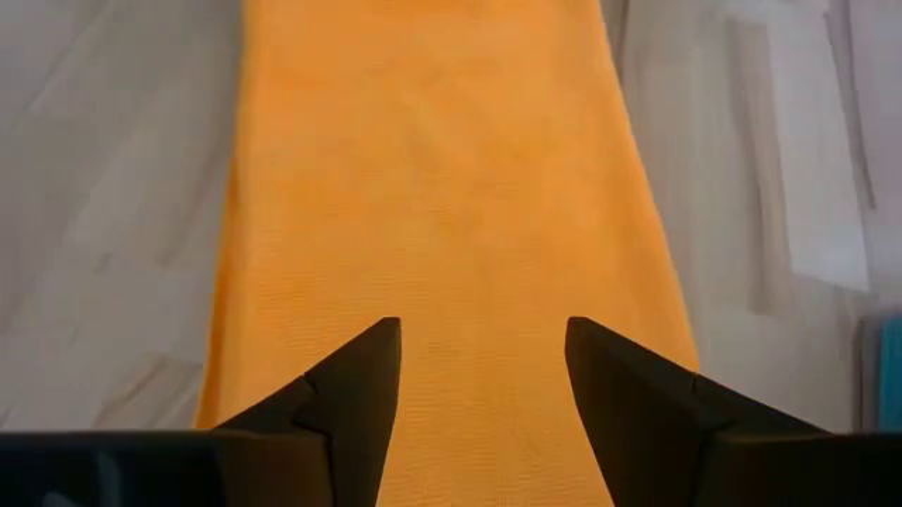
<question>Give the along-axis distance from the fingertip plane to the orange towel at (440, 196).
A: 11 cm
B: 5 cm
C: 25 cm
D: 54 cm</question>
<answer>A: 11 cm</answer>
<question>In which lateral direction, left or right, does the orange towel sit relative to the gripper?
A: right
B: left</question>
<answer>B: left</answer>
